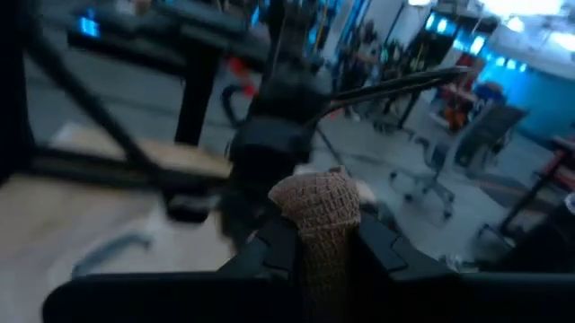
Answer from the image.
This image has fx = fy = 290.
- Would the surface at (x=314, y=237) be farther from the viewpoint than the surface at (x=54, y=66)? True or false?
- False
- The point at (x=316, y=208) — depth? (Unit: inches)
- 3.4 inches
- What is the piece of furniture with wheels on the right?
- An office chair
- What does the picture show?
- A blurry, tilted view of a dim workshop-like room, with a brown textured object between dark gripper jaws in front and an office chair and equipment behind.
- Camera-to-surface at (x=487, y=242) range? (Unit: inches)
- 100.6 inches
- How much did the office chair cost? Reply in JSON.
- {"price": null, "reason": "The photo doesn't show what the chair cost."}
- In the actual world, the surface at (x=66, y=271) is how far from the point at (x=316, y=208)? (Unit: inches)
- 16.0 inches
